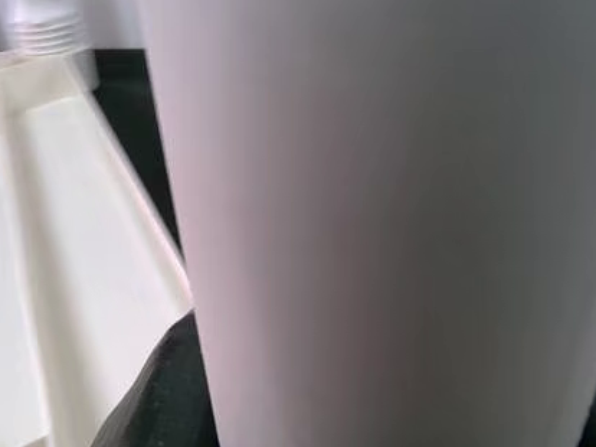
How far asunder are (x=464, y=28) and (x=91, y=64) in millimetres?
491

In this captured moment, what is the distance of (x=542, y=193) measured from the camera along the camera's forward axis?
5.1 cm

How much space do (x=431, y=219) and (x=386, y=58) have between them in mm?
15

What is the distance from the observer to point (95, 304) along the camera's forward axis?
0.843ft

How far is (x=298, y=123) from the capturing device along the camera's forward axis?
1.92 inches

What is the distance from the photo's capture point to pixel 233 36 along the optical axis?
0.157ft

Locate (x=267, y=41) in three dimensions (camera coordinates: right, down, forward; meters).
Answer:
(-0.002, -0.014, 0.047)

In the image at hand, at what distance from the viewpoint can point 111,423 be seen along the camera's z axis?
0.06 m

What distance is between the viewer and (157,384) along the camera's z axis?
0.06 meters

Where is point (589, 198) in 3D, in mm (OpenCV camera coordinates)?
(26, -2, 52)

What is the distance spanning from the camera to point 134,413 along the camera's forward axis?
6.2 cm

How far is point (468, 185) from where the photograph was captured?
0.164ft

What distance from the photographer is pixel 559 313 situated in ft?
0.18

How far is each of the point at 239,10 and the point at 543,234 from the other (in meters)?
0.03

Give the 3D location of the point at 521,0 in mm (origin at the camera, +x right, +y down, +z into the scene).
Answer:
(17, -17, 44)
